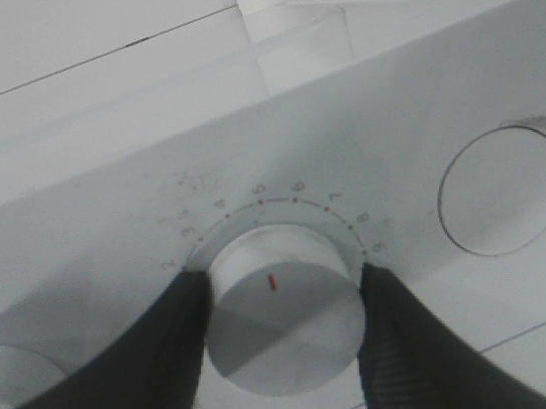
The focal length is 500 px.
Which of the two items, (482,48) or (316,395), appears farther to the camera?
(316,395)

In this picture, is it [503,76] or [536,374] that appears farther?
[536,374]

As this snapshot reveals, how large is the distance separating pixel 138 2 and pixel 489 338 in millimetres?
868

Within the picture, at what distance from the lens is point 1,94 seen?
88.2 cm

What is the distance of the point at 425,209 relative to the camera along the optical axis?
128 mm

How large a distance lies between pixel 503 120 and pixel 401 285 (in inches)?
1.97

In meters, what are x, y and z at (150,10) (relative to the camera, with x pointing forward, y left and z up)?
(0.873, 0.213, 0.340)

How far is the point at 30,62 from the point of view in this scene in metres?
0.87

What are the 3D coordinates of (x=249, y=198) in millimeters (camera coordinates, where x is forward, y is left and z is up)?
(119, 5, 1)

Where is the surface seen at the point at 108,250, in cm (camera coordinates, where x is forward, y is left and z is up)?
(11.8, 3.8, -1.1)

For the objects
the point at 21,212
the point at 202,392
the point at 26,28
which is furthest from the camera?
the point at 26,28

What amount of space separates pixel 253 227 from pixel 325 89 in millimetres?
37

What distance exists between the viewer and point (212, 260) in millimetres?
123

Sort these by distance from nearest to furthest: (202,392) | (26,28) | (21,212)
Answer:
(21,212)
(202,392)
(26,28)

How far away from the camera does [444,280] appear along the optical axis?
137mm

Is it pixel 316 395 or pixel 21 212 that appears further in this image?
pixel 316 395

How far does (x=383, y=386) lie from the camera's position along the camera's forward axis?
10.2 centimetres

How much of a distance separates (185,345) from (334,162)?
0.05 metres

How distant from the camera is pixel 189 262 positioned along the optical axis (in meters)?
0.12

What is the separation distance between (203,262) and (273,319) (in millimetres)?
23

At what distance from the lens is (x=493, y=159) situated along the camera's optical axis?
0.414 ft

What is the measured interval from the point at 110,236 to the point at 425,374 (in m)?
0.07

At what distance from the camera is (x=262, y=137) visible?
115mm
